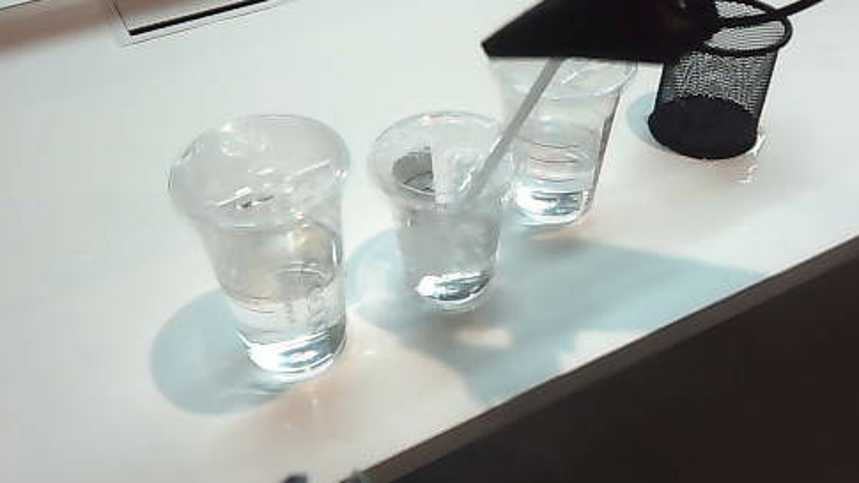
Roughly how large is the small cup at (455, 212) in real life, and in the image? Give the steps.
Real size ≈ 12.8 cm
Opposite edges: (424, 114), (483, 296)
Size in the image = sqrt((483 - 424)^2 + (296 - 114)^2) = 191 px
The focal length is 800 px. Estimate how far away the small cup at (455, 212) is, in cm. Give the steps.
Depth = focal length * real size / size in the image = 800 * 12.8 / 191 = 53.6 cm
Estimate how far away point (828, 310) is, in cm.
136.3
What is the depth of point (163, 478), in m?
0.450
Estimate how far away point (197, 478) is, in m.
0.449
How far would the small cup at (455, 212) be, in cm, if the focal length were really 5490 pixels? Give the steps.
Depth = focal length * real size / size in the image = 5490 * 12.8 / 191 = 367.9 cm
